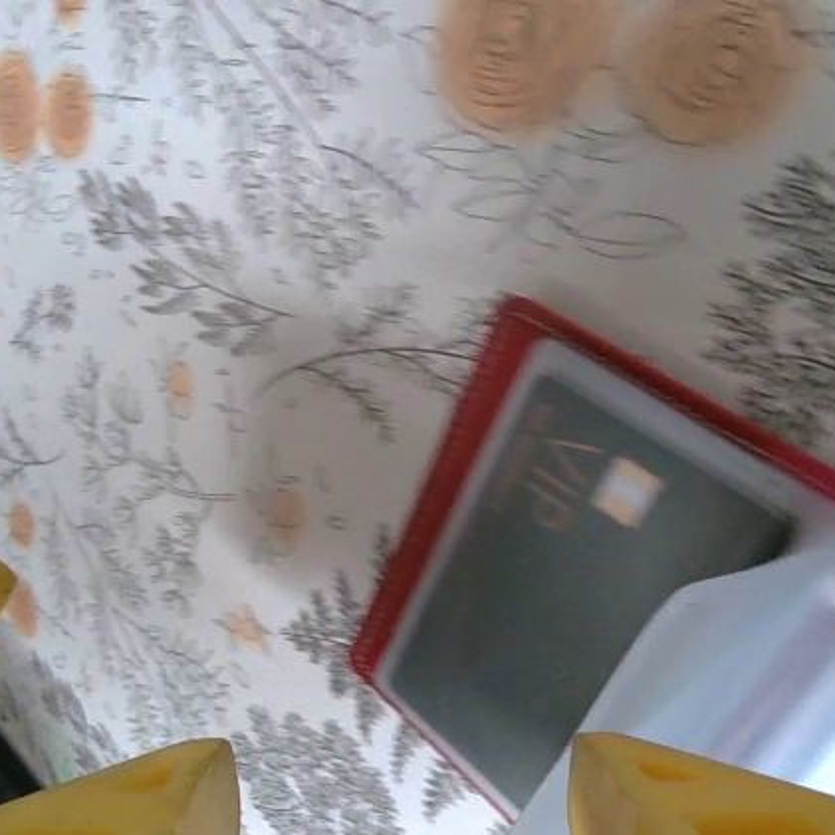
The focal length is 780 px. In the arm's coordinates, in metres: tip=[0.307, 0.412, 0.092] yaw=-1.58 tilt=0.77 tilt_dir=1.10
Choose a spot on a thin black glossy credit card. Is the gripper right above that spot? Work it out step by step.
Thin black glossy credit card: pixel (594, 520)
Where the gripper would land: (636, 630)
Gap right in the picture ≈ -0.008 m
Gap up in the picture ≈ 0.020 m
Picture right, in the arm's axes = (cos(yaw), sin(yaw)) = (cos(-1.58), sin(-1.58)) = (-0.009, -1.000)
Picture up, in the arm's axes = (-sin(yaw), cos(yaw)) = (1.000, -0.009)
Move = gap right × picture right + gap up × picture up = -0.008 × (-0.009, -1.000) + 0.020 × (1.000, -0.009) = (0.020, 0.008) m
New position = tip + move = (0.307, 0.412) + (0.020, 0.008) = (0.327, 0.420) m
Length of the move = √(0.020² + 0.008²) = 0.022 m
Lined up (within 0.02 m)? 0.022 ≥ 0.02, so no
